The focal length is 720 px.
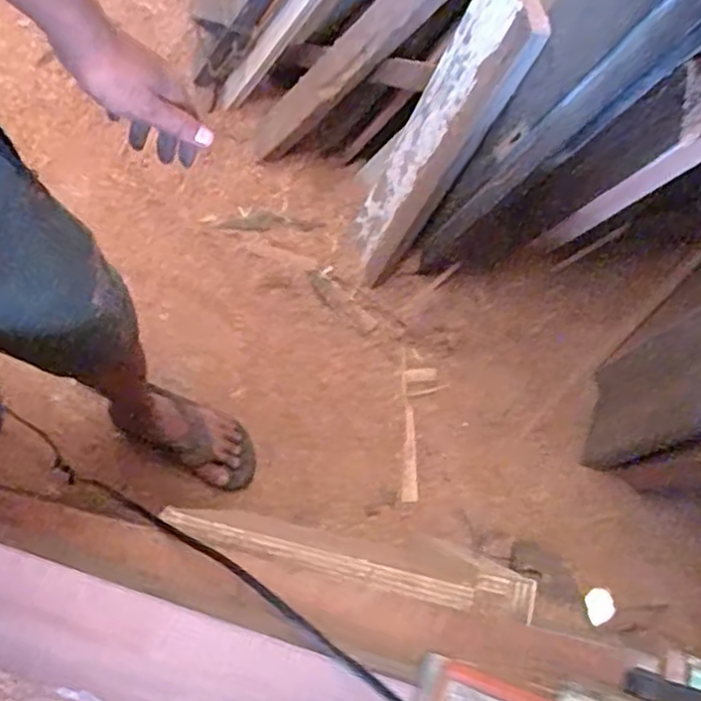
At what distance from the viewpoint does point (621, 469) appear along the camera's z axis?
1.090 metres

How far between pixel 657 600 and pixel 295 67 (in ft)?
3.650

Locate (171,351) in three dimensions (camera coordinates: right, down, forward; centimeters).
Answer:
(-33.8, 0.3, 136.4)

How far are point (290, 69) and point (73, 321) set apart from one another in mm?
818

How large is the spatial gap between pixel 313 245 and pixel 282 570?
865 mm

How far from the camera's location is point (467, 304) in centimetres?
128.2

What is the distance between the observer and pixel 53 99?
1.501 m

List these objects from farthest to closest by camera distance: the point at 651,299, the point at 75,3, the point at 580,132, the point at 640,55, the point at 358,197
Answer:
the point at 358,197 → the point at 651,299 → the point at 580,132 → the point at 640,55 → the point at 75,3

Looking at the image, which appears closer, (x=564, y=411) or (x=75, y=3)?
(x=75, y=3)

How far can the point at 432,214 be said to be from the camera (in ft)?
3.708

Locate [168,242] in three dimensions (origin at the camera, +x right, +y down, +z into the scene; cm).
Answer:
(-35.8, -21.1, 142.1)

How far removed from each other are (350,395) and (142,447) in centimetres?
38.7

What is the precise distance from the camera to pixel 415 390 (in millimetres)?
1306

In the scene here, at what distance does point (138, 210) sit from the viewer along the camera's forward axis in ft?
4.812

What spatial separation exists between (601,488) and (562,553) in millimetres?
125

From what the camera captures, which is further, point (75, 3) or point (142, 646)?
point (75, 3)

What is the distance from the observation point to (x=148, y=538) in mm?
561

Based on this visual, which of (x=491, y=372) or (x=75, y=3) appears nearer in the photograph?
(x=75, y=3)

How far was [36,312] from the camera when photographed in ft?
2.248

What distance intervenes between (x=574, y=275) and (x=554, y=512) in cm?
40.9

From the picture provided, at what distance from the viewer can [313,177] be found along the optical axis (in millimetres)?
1376

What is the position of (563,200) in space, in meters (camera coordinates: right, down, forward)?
(0.307, -0.217, 1.045)

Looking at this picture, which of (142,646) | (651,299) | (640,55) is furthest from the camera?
(651,299)
